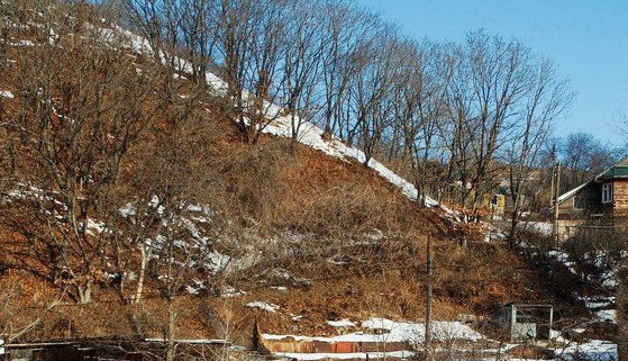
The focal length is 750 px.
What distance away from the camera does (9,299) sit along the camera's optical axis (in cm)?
2921

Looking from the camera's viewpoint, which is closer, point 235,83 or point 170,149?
point 170,149

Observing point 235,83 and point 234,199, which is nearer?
point 234,199

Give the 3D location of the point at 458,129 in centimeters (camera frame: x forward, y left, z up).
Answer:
(5534, -1077, 372)

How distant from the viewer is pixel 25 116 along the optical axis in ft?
127

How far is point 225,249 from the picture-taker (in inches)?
1491

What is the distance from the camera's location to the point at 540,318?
120 ft

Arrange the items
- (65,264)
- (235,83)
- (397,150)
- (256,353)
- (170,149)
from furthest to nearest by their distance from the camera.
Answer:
(397,150) → (235,83) → (170,149) → (65,264) → (256,353)

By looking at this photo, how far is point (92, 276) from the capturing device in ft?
109

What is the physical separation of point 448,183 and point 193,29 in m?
21.6

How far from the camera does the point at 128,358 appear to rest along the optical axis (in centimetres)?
2432

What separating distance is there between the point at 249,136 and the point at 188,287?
17.0 m

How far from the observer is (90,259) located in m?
33.3

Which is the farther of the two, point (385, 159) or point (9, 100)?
point (385, 159)

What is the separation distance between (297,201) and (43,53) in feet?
48.6

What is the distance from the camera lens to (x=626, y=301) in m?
29.1

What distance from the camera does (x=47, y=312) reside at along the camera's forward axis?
29.0 metres

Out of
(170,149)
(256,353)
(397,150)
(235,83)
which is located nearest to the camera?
(256,353)

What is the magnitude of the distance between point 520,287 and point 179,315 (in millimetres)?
19013

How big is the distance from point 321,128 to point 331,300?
1051 inches

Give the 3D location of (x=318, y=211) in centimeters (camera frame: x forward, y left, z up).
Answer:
(4302, -32, -183)

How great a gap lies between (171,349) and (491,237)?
31110 mm

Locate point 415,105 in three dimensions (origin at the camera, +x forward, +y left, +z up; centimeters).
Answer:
(5919, -800, 584)
